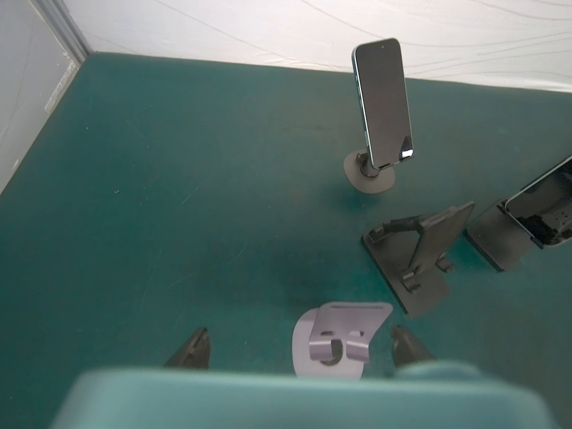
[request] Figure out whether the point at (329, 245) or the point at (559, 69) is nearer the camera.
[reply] point at (329, 245)
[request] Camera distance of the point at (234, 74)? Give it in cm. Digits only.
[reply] 48.6
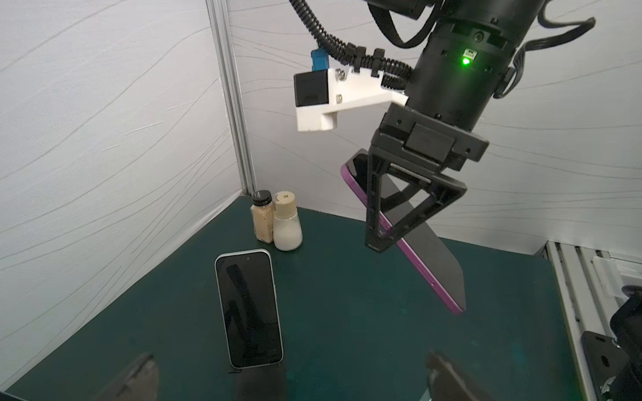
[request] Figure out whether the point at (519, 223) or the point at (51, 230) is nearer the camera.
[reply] point at (51, 230)
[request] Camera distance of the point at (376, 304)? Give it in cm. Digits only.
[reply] 51.1
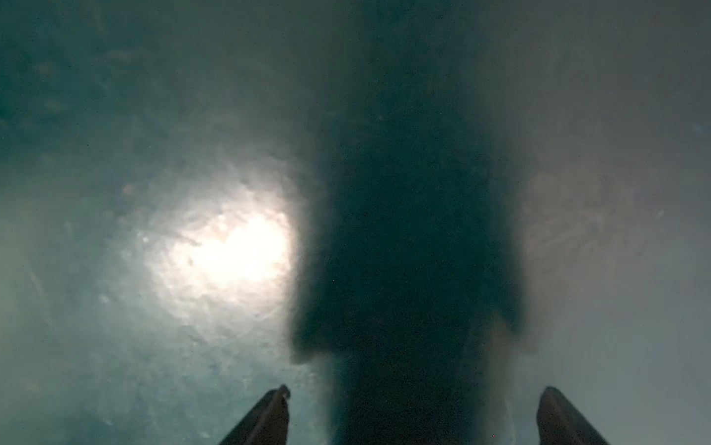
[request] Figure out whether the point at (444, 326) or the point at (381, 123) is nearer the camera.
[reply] point at (381, 123)
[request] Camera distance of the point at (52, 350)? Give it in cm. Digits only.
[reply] 11.2
